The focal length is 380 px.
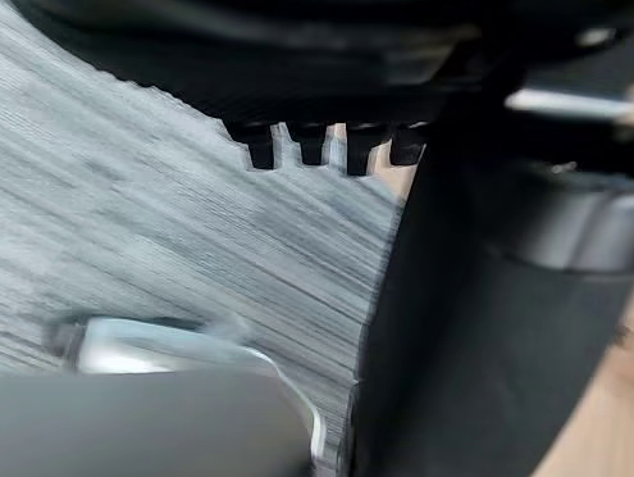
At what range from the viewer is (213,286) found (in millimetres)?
489

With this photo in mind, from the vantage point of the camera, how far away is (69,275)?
43.7 cm

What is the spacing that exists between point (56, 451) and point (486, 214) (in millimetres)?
83

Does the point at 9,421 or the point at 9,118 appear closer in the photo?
the point at 9,421

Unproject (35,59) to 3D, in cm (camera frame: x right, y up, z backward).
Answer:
(-32.5, 20.7, -45.5)

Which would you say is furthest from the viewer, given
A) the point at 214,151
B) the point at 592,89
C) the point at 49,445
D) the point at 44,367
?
the point at 214,151

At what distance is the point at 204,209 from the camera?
499 mm

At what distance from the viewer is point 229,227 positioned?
50.7 centimetres

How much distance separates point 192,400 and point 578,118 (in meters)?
0.095

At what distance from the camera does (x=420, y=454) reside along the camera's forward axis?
0.206 feet

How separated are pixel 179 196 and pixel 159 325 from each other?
157mm

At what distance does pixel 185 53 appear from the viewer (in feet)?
0.164

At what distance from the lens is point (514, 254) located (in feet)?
0.149

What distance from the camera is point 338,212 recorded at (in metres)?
0.570

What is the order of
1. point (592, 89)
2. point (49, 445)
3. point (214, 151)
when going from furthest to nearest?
point (214, 151)
point (49, 445)
point (592, 89)

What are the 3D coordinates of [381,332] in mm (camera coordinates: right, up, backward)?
(11, -16, -65)

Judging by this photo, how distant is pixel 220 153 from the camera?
0.519 metres

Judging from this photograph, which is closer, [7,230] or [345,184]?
[7,230]

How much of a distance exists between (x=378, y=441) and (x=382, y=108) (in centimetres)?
5.7

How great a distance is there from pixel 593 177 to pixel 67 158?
524 mm

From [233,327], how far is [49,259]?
0.214 m

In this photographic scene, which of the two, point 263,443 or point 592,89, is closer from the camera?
point 592,89

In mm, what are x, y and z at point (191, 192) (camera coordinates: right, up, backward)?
(-159, 58, -497)
